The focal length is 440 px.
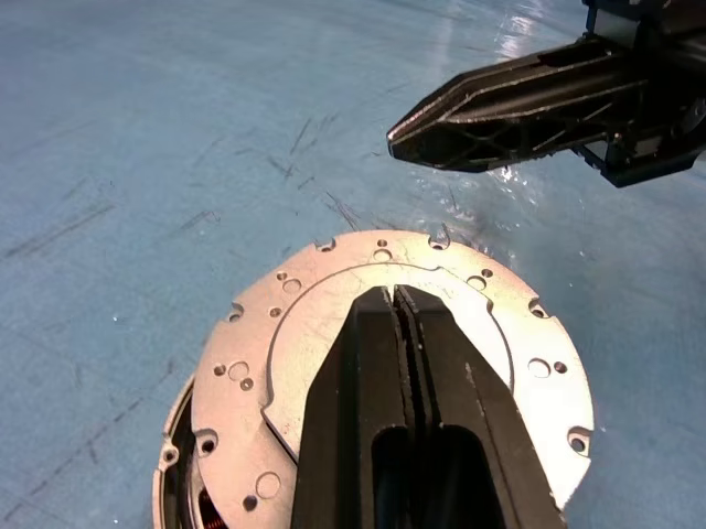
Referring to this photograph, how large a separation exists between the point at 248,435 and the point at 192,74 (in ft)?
1.033

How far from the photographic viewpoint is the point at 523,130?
0.123 meters

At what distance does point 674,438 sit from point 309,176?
0.212m

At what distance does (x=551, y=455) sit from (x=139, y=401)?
13.5 centimetres

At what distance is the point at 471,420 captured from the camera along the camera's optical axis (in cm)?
6.1

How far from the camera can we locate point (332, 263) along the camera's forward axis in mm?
121

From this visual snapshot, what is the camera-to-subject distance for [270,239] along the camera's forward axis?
21.4 centimetres

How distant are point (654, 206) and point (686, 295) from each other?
0.240ft

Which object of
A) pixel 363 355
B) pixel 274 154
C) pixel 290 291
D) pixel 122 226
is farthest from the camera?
pixel 274 154

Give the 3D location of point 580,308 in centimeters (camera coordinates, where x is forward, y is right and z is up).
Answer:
(20.5, 11.0, -2.0)

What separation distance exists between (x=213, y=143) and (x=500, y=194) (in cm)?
17.9

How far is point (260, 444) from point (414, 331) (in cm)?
4.0

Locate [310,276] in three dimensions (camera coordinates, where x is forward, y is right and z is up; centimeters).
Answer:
(11.8, -1.2, -0.3)

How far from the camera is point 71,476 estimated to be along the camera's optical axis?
0.134 metres

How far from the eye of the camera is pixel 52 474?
5.28 inches

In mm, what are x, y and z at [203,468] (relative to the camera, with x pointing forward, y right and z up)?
(84, -30, -41)

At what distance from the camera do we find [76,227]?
207 millimetres

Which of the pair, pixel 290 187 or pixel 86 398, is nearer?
pixel 86 398

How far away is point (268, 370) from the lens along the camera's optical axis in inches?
3.80

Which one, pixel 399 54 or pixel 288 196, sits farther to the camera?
pixel 399 54

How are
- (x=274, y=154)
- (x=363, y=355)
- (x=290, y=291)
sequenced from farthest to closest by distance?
(x=274, y=154) > (x=290, y=291) > (x=363, y=355)

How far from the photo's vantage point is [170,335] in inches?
6.78
